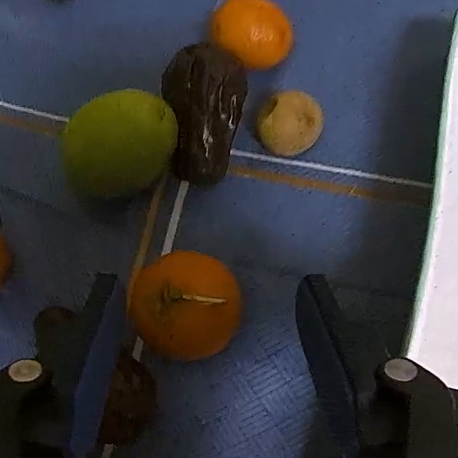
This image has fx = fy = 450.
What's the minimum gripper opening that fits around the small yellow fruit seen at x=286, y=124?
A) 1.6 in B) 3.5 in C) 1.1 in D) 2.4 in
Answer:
C
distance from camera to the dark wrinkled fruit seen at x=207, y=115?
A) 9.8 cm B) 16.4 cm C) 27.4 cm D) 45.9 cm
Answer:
B
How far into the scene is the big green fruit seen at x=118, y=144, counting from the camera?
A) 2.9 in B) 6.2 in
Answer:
B
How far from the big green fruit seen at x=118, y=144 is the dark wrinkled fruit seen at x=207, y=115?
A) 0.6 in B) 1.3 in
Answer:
B
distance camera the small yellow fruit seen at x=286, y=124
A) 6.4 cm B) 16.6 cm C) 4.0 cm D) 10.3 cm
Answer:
B
